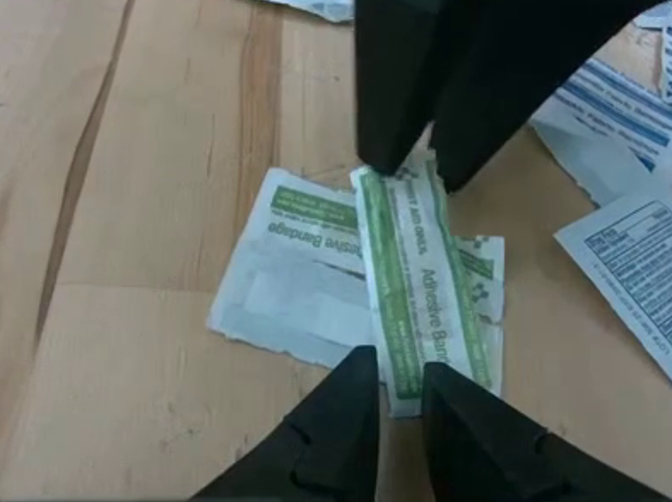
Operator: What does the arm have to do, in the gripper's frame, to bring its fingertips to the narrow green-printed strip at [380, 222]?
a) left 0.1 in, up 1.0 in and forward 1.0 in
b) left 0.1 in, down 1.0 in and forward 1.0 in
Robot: a)
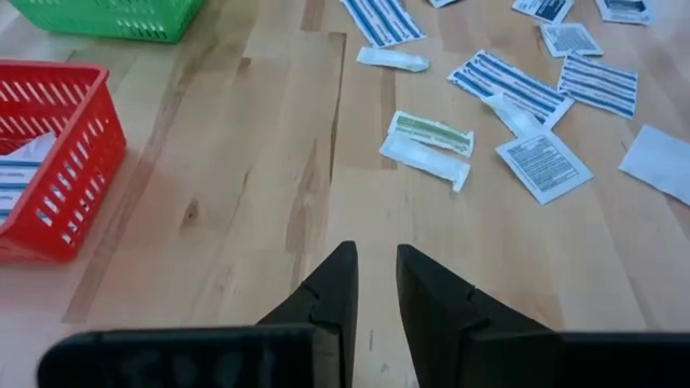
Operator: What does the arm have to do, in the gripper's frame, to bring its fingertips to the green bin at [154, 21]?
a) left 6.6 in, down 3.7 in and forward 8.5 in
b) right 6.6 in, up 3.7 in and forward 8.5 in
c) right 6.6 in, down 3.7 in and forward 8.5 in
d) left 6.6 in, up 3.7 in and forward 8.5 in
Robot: d)
